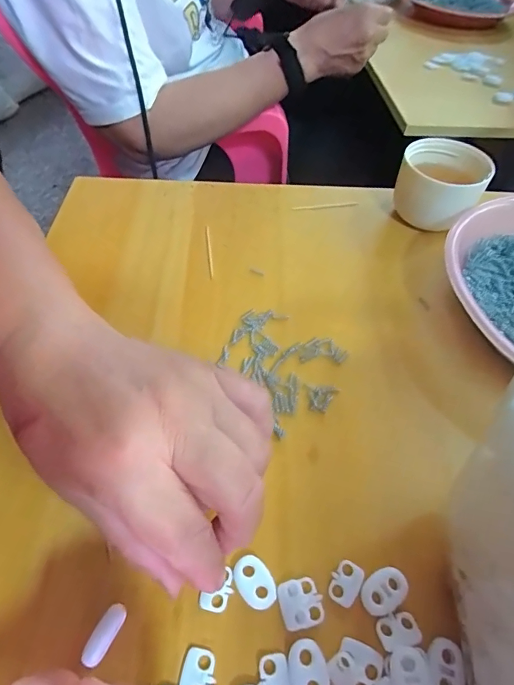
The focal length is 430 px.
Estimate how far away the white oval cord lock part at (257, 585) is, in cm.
19.1
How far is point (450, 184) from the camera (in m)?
0.322
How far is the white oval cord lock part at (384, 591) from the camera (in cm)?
19.0
